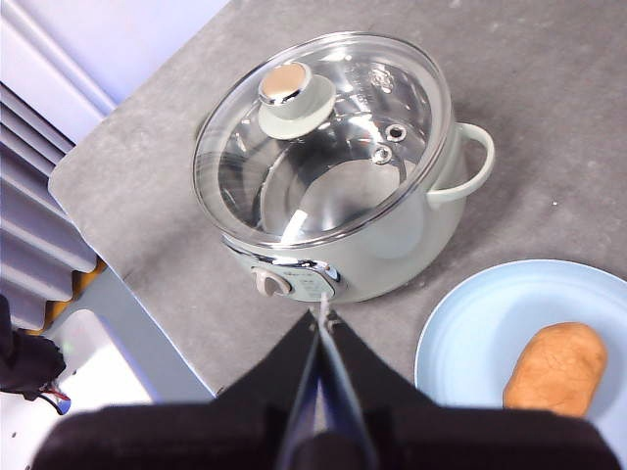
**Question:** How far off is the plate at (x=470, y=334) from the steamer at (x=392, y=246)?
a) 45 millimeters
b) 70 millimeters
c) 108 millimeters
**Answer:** c)

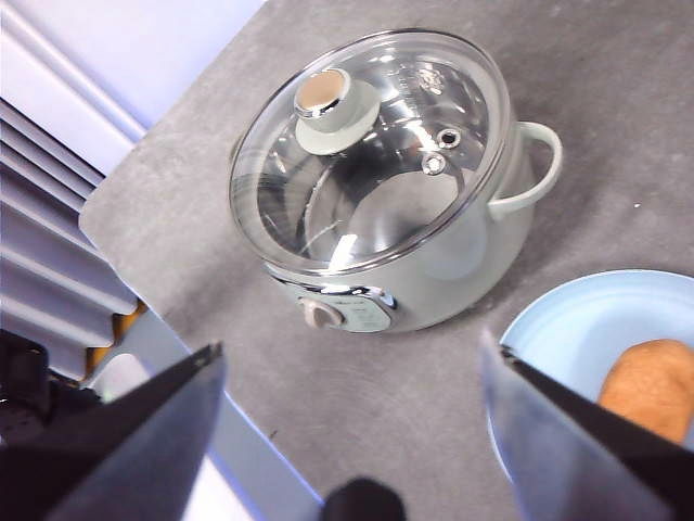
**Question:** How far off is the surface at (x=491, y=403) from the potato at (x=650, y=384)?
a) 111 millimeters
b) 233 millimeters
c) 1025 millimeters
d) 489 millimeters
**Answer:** b)

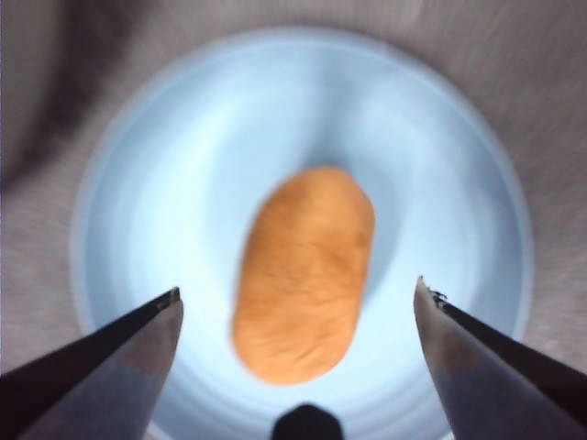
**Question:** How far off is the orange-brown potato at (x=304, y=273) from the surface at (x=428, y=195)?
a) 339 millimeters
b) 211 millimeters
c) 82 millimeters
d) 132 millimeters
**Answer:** c)

